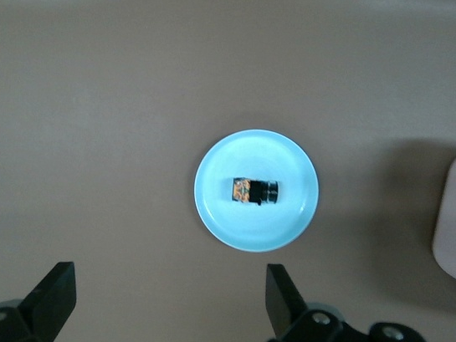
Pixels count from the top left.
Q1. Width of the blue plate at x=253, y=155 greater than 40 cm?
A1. No.

